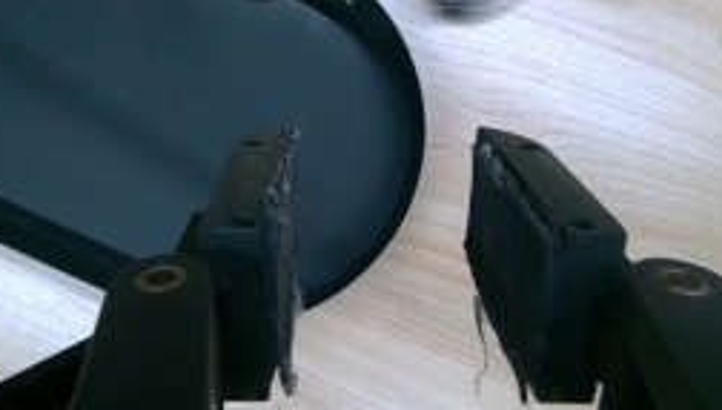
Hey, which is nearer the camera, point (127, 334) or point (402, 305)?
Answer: point (127, 334)
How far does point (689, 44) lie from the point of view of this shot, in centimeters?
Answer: 28.4 centimetres
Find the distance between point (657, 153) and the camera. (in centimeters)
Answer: 28.3 centimetres
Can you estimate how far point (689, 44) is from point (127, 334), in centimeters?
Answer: 29.4 centimetres
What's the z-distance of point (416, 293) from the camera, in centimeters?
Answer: 27.6 centimetres
